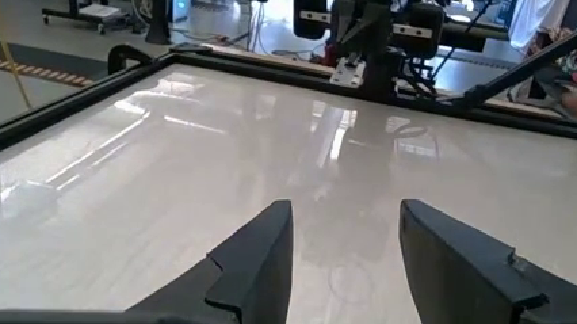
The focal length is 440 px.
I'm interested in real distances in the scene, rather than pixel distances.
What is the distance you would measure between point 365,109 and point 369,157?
0.562 feet

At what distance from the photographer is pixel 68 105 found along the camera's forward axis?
541 mm

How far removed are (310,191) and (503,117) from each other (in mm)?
430

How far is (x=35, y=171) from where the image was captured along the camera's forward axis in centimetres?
42.4

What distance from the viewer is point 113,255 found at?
33.7 cm

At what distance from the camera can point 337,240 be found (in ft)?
1.261

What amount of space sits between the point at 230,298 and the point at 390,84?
0.699 meters

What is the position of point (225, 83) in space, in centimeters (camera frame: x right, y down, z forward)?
(-10.1, -12.7, 71.4)

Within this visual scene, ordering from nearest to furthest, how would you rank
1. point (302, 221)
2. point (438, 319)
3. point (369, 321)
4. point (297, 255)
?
point (438, 319) < point (369, 321) < point (297, 255) < point (302, 221)

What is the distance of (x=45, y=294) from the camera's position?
0.296 meters

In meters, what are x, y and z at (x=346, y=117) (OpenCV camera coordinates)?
(0.086, -0.066, 0.647)

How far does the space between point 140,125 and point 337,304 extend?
0.345 metres

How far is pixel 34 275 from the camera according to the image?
0.310m

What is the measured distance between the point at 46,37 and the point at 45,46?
0.267m

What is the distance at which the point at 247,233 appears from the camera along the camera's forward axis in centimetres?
8.5

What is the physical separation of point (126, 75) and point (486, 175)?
52.0 cm

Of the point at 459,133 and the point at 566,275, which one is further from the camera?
the point at 459,133

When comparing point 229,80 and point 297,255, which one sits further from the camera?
point 229,80

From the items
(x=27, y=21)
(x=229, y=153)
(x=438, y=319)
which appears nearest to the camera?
(x=438, y=319)

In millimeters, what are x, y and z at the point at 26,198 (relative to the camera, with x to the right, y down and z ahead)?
(-226, 31, 386)

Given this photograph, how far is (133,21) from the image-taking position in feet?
13.938

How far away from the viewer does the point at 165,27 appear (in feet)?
12.705

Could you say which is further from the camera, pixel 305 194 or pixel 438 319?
pixel 305 194
